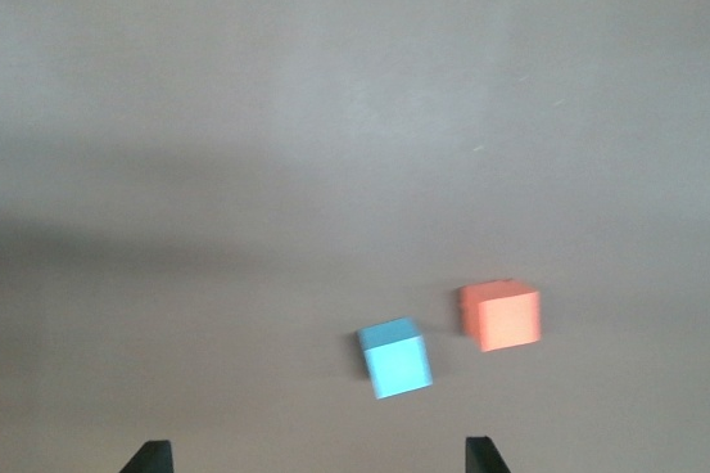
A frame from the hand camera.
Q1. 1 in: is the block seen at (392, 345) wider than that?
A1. Yes

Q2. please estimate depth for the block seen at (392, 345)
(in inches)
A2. 20.9 in

